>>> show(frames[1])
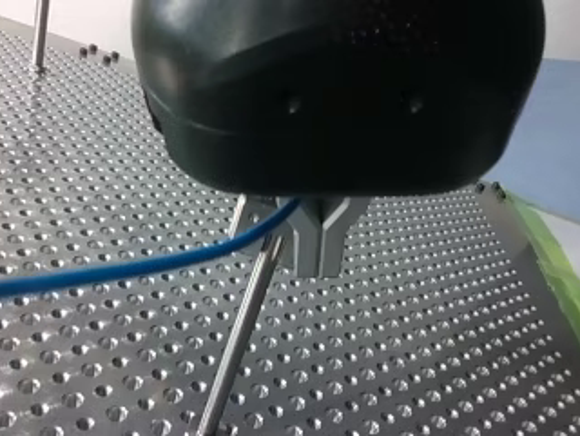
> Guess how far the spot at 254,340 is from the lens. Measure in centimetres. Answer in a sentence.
The range from the camera to the spot at 254,340 is 31.2 cm.
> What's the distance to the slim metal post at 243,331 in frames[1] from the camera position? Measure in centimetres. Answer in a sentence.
The depth at the slim metal post at 243,331 in frames[1] is 20.8 cm.
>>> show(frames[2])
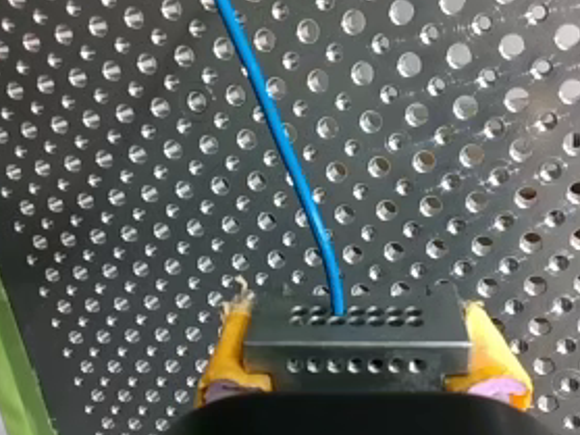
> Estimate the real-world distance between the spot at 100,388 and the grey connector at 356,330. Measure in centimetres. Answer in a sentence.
The Euclidean distance from the spot at 100,388 to the grey connector at 356,330 measures 31.2 cm.
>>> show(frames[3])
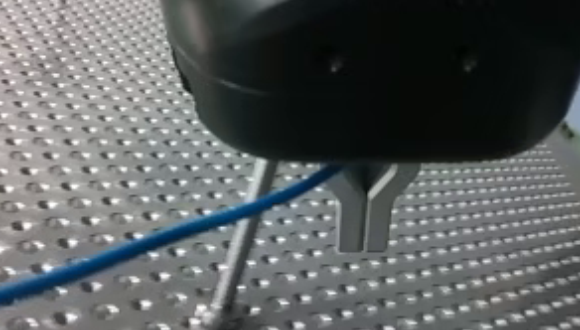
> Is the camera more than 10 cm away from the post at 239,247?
Yes
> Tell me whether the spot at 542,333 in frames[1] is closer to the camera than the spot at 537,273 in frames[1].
Yes
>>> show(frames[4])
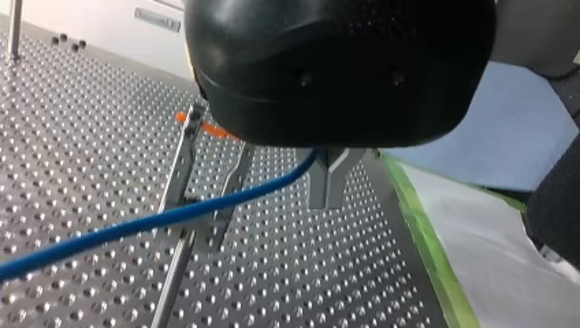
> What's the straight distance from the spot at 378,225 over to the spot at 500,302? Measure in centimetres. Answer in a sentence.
The straight-line distance between the spot at 378,225 and the spot at 500,302 is 15.9 cm.
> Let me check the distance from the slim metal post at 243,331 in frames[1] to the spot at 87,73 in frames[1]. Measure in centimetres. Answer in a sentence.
As the crow flies, the slim metal post at 243,331 in frames[1] to the spot at 87,73 in frames[1] is 51.5 cm.
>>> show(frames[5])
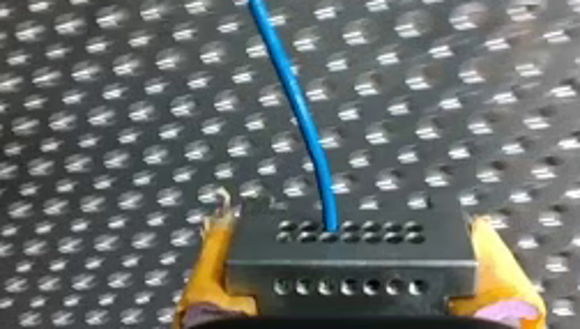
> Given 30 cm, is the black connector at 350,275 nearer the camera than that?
Yes
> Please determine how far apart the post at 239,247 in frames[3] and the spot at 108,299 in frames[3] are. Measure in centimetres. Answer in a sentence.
The 3D distance between the post at 239,247 in frames[3] and the spot at 108,299 in frames[3] comes to 5.5 cm.
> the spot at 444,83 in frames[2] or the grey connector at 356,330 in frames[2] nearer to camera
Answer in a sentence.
Of the spot at 444,83 in frames[2] and the grey connector at 356,330 in frames[2], the camera is closer to the grey connector at 356,330 in frames[2].
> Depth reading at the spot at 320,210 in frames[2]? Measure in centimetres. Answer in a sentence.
Measured from the camera, the spot at 320,210 in frames[2] is 28.9 cm away.
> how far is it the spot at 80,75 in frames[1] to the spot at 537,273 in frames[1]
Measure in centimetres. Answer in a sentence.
Measured in 3D, the distance from the spot at 80,75 in frames[1] to the spot at 537,273 in frames[1] is 52.1 cm.
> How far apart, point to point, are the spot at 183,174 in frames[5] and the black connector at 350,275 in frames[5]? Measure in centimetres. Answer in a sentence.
Measured point to point, the spot at 183,174 in frames[5] and the black connector at 350,275 in frames[5] are 20.2 cm apart.
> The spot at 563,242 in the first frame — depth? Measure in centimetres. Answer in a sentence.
The camera is separated from the spot at 563,242 in the first frame by 64.1 cm.
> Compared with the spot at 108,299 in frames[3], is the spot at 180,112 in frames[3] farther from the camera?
Yes
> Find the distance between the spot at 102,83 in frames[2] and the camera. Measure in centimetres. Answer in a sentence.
Measured from the camera, the spot at 102,83 in frames[2] is 31.0 cm away.
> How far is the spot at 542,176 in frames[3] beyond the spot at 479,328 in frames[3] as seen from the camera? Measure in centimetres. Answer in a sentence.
Along the optical axis, the spot at 542,176 in frames[3] is offset behind the spot at 479,328 in frames[3] by 24.2 cm.
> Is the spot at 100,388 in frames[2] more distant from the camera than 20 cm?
Yes
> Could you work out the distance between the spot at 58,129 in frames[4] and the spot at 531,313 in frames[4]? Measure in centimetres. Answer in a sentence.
From the spot at 58,129 in frames[4] to the spot at 531,313 in frames[4] it is 55.9 cm.
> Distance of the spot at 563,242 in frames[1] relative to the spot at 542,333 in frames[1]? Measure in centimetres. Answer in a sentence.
The distance from the spot at 542,333 in frames[1] to the spot at 563,242 in frames[1] is 25.1 cm.
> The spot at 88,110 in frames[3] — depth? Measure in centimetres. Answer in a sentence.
Along the camera's viewing axis, the spot at 88,110 in frames[3] is 36.8 cm out.
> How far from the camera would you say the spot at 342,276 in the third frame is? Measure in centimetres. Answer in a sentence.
The distance between the lens and the spot at 342,276 in the third frame is 29.2 cm.
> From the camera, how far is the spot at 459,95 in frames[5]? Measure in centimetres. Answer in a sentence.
Seen from the camera, the spot at 459,95 in frames[5] lies at a depth of 25.4 cm.
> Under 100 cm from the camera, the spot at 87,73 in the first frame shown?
Yes
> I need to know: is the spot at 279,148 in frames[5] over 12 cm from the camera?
Yes
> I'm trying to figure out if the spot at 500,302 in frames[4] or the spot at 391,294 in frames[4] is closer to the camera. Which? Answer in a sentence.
The nearer to the camera, of the spot at 500,302 in frames[4] and the spot at 391,294 in frames[4], is the spot at 391,294 in frames[4].
